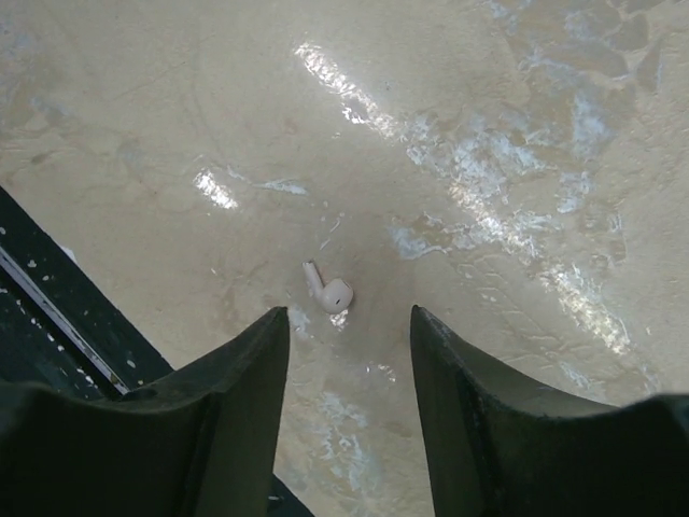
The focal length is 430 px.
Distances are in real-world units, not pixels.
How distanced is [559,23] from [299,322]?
7.63 inches

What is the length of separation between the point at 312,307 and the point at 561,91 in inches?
6.35

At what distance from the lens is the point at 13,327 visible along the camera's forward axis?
0.817ft

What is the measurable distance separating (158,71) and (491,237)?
7.88 inches

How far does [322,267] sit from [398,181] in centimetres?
5.9

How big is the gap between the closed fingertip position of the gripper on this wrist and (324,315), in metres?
0.075

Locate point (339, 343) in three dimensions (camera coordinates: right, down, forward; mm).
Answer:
(-7, 41, 221)

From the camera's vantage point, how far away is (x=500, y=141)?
20.5 cm

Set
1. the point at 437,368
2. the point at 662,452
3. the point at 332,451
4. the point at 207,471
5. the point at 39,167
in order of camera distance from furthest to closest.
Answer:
1. the point at 39,167
2. the point at 332,451
3. the point at 437,368
4. the point at 207,471
5. the point at 662,452

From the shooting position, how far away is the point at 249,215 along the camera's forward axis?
227 mm

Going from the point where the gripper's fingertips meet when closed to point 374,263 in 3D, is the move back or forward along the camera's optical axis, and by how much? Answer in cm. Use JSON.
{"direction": "forward", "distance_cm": 6.7}

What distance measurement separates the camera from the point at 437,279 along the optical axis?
212 millimetres

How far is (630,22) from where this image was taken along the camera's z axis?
0.193 meters

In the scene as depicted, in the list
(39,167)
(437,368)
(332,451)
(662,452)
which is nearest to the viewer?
(662,452)

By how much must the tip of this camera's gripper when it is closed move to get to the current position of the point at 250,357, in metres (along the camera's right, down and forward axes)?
(-0.022, 0.003, -0.053)

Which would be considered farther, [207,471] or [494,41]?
[494,41]

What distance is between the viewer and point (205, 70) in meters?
0.228

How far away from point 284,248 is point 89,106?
14.2 cm

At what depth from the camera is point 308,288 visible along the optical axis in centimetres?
22.3

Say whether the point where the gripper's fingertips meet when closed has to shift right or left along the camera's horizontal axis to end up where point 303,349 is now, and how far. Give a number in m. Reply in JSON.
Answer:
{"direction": "left", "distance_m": 0.025}

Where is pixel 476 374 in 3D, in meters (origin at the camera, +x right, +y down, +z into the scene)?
(0.025, 0.022, 0.086)

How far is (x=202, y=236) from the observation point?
232mm

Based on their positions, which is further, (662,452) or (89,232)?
(89,232)

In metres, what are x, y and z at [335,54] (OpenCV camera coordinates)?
(-0.009, -0.108, 0.216)

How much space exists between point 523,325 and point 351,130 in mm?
130

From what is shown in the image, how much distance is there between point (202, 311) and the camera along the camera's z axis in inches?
9.19

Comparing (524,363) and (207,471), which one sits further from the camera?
(524,363)
